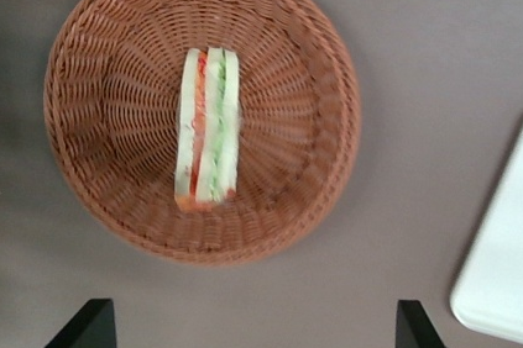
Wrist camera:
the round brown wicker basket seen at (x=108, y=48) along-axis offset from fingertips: 32.8 centimetres
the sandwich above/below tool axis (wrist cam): 1.8 centimetres up
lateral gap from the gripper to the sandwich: 5.9 centimetres to the left
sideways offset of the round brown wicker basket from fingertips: 17.0 centimetres to the left
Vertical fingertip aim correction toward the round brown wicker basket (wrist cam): Up
